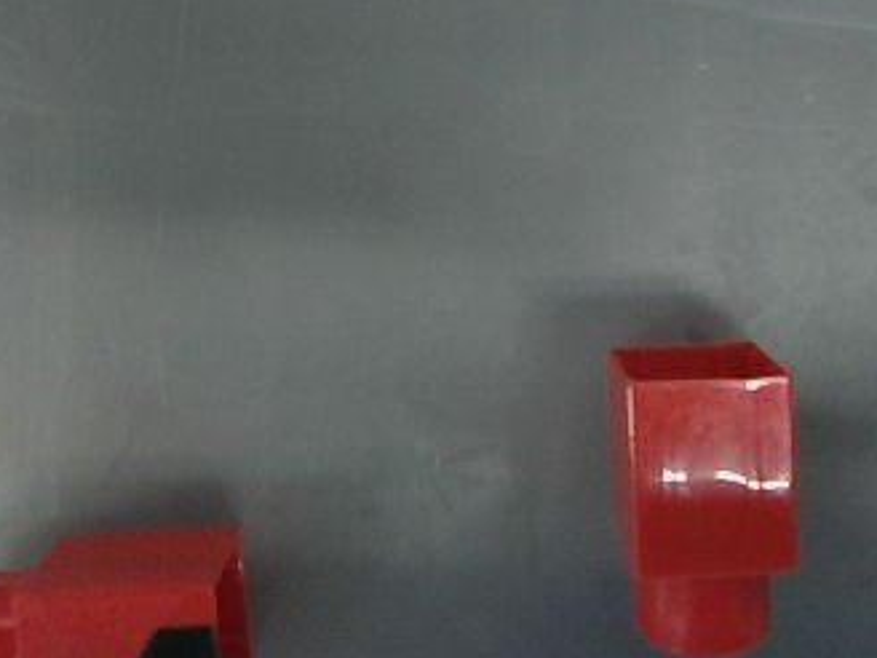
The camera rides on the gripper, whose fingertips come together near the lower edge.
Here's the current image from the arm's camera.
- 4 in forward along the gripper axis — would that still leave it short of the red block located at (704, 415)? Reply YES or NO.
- NO
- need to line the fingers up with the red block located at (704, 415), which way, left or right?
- I'd say right.
